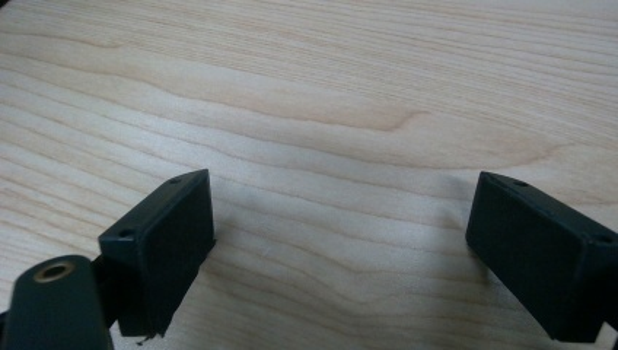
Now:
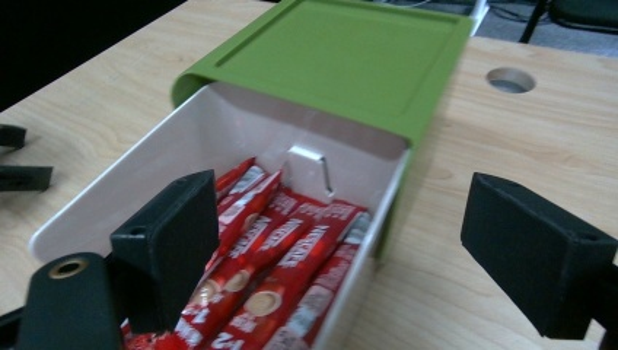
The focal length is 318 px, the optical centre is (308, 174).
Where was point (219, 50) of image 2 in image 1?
out of view
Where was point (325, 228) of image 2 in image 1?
out of view
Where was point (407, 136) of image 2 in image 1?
out of view
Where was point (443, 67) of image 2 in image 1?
out of view
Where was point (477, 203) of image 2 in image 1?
on the gripper
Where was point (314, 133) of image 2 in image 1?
out of view
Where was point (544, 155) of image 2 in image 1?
out of view
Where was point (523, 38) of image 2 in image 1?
out of view
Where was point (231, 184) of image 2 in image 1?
out of view
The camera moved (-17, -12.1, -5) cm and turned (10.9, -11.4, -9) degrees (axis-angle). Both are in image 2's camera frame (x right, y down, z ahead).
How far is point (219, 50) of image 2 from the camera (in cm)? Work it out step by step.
Same point in image 1: out of view, so can't triangulate
Depth by eye ≈ 19.9 cm
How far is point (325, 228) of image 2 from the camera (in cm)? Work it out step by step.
Same point in image 1: out of view, so can't triangulate
Depth by eye ≈ 18.9 cm
